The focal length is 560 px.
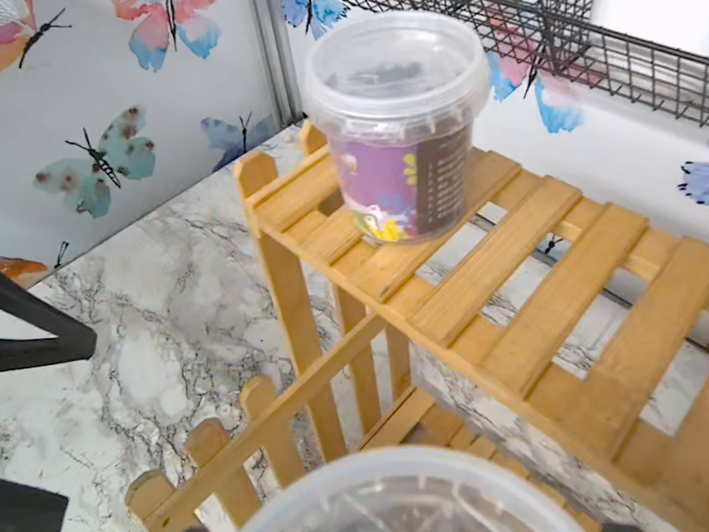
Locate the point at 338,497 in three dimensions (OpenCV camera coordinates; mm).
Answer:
(-2, 36, 95)

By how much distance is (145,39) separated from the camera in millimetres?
685

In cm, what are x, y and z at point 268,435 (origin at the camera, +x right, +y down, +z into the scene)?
(-5.0, 9.5, 34.7)

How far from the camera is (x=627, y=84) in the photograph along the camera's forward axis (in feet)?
0.970

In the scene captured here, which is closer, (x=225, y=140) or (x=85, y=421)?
(x=85, y=421)

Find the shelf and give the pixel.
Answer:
(611,305)

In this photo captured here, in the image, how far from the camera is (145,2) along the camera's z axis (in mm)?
663

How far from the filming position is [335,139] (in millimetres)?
196

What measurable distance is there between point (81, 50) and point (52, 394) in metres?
0.351

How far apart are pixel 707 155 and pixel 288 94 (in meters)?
0.582

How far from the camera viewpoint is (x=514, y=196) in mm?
244

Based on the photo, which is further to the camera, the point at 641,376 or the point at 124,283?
the point at 124,283

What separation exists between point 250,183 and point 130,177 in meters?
0.560

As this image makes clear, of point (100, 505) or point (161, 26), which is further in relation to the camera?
point (161, 26)

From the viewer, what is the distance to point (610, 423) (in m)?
0.172

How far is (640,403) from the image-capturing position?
0.570ft

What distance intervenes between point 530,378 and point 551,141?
0.408m

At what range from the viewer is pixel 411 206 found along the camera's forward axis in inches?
8.44
